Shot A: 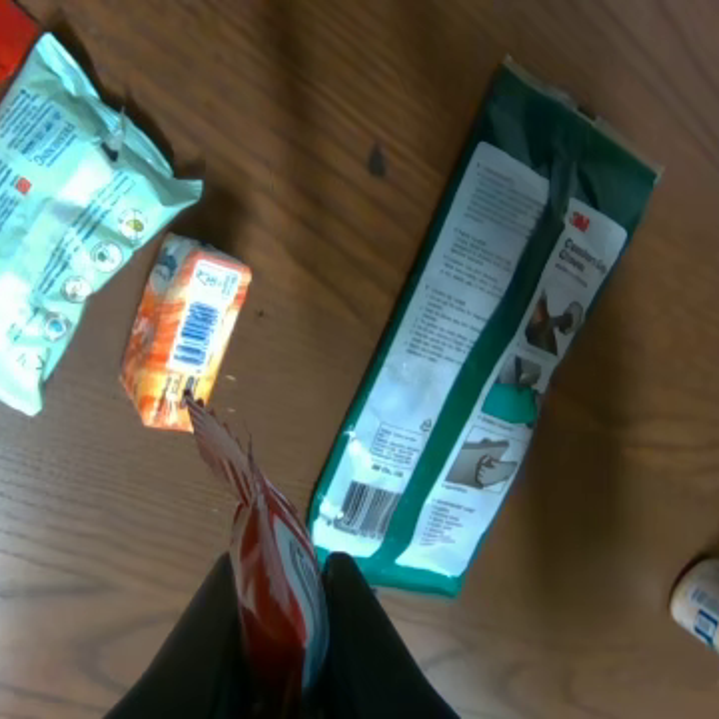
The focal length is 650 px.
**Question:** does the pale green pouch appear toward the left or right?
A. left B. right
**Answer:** A. left

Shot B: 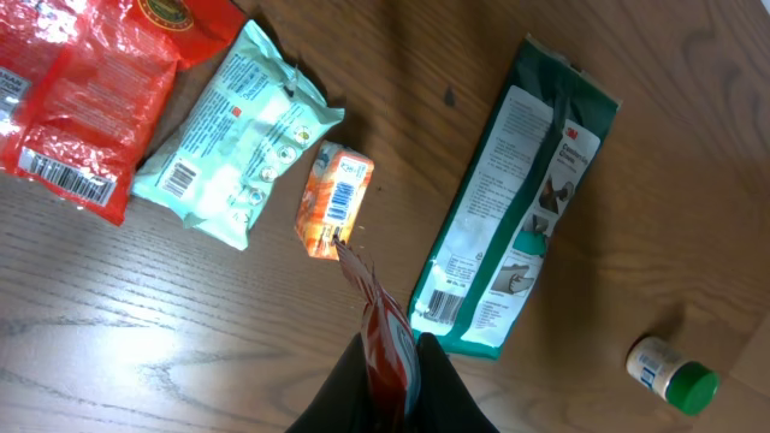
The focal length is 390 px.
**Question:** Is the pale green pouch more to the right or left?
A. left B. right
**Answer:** A. left

